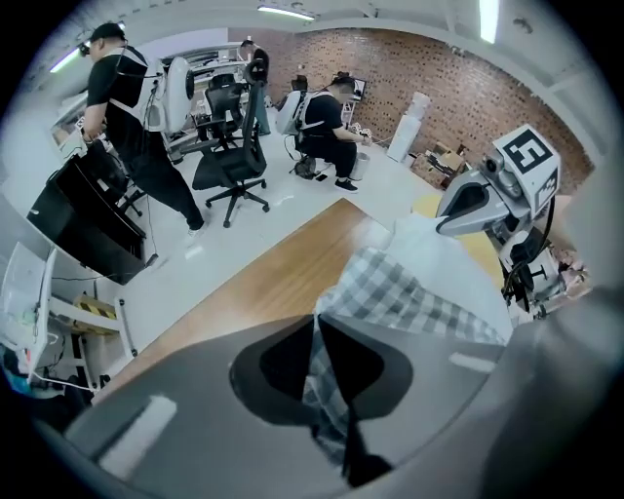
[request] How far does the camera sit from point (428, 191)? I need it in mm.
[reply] It's 1872 mm away.
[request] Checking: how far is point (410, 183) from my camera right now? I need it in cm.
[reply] Approximately 186.7 cm.
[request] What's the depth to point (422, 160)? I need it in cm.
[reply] Somewhere near 191.5 cm.
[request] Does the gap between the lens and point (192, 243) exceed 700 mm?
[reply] yes
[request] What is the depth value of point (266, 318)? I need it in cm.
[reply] Close to 25.6 cm.
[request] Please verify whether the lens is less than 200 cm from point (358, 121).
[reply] no
